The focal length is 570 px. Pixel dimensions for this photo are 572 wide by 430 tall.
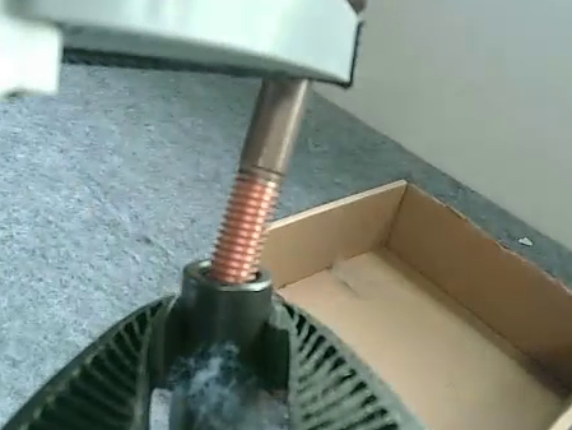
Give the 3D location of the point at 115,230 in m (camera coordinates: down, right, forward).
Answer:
(0.009, -0.100, 0.333)

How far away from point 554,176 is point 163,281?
320mm

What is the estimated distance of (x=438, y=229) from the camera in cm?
36.6

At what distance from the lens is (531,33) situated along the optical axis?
44.5cm

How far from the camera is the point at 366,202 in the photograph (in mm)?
340

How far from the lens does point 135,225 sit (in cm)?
34.2

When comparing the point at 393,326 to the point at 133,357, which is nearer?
the point at 133,357

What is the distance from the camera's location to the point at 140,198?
36.6 centimetres

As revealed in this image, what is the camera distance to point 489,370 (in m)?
0.322

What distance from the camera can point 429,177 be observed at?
506 millimetres

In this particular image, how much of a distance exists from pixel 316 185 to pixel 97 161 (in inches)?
6.43

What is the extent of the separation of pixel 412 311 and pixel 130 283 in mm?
164

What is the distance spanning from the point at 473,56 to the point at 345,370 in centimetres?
43.4

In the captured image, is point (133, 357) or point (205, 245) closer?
point (133, 357)

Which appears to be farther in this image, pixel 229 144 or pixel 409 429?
pixel 229 144

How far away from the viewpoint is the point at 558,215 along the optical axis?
1.526ft

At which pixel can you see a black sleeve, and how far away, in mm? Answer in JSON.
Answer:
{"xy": [224, 300], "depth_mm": 110}

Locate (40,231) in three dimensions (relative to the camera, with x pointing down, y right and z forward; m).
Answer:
(0.009, -0.137, 0.314)
